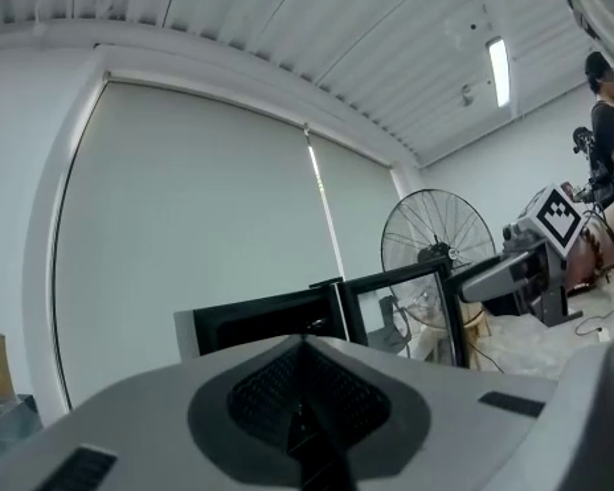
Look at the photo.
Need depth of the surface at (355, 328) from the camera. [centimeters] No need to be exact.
About 49 cm.
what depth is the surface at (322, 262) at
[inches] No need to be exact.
About 59 in.
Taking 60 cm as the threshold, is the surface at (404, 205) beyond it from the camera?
Yes.
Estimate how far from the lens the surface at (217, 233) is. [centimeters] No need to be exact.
About 106 cm.
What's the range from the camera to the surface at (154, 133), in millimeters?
About 926 mm.
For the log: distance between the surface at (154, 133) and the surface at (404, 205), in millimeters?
About 1568 mm.
